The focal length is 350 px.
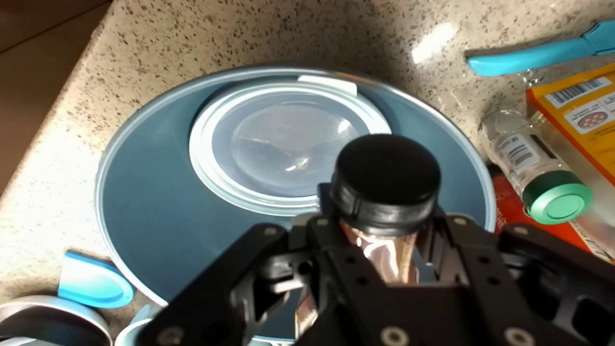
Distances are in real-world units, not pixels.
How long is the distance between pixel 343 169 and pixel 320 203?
1.9cm

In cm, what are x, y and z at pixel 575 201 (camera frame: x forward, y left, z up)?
(24.9, -18.8, -1.9)

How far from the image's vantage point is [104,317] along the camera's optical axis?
1.838ft

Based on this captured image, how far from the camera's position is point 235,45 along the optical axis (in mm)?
302

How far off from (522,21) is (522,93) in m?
0.066

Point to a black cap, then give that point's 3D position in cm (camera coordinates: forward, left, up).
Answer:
[387,183], at (13.5, -3.0, -0.4)

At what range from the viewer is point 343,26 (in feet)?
0.953

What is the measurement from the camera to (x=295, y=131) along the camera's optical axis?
33.2 centimetres

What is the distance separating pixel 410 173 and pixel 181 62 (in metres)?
0.252

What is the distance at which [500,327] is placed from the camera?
7.2cm

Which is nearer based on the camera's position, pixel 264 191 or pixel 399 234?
pixel 399 234

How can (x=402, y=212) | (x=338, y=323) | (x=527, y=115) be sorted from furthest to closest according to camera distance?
1. (x=527, y=115)
2. (x=402, y=212)
3. (x=338, y=323)

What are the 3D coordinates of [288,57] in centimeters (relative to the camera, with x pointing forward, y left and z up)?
(30.7, 1.9, 10.1)

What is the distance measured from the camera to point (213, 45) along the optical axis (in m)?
0.302

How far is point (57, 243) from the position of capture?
0.466m

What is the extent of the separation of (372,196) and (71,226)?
45.5 centimetres

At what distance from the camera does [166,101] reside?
19.8 centimetres
